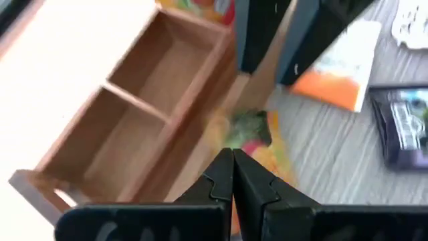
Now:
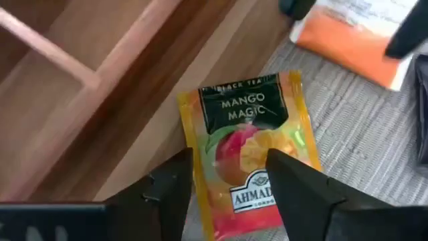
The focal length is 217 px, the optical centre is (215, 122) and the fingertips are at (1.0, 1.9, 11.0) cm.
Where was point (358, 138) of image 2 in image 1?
[337, 150]
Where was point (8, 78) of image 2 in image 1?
[116, 126]
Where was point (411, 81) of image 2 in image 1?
[370, 106]
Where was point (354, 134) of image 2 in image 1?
[334, 147]
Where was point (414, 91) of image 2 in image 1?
[374, 112]
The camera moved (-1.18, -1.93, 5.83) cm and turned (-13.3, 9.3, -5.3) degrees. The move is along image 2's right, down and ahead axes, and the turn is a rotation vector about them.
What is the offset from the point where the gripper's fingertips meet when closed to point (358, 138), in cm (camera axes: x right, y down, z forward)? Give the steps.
In image 1: (337, 150)
Lens distortion: small
Corrected for the turn = (337, 150) rotated by (13.3, -9.3, 5.3) degrees = (293, 108)
Disparity in x = 293 - 358 = -65 px
Pixels from centre = 293 - 215 = 78 px
Depth = (focal length · move right - pixels from centre · move ahead) / disparity = (217 · (-1.18) - 78 · 5.83) / (-65) = (-256.06 - 454.74) / (-65) = -710.8 / (-65) = 10.9 cm
Right of the camera = (x - centre x) · depth / focal length = (358 - 215) · 10.9 / 217 = 7.2 cm
Down from the camera = (y - centre y) · depth / focal length = (138 - 122) · 10.9 / 217 = 0.8 cm
Offset = (right, down, depth) - fingertips = (7.2, 0.8, 10.9) - (1.0, 1.9, 11.0) = (6.2, -1.1, -0.1) cm
Between the fingers? no
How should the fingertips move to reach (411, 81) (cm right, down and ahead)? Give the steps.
In image 1: (370, 106)
Lens distortion: small
Corrected for the turn = (370, 106) rotated by (13.3, -9.3, 5.3) degrees = (329, 70)
Disparity in x = 329 - 411 = -82 px
Pixels from centre = 329 - 215 = 114 px
Depth = (focal length · move right - pixels from centre · move ahead) / disparity = (217 · (-1.18) - 114 · 5.83) / (-82) = (-256.06 - 664.62) / (-82) = -920.68 / (-82) = 11.2 cm
Right of the camera = (x - centre x) · depth / focal length = (411 - 215) · 11.2 / 217 = 10.1 cm
Down from the camera = (y - centre y) · depth / focal length = (81 - 122) · 11.2 / 217 = -2.1 cm
Offset = (right, down, depth) - fingertips = (10.1, -2.1, 11.2) - (1.0, 1.9, 11.0) = (9.1, -4.0, 0.2) cm
Between the fingers? no
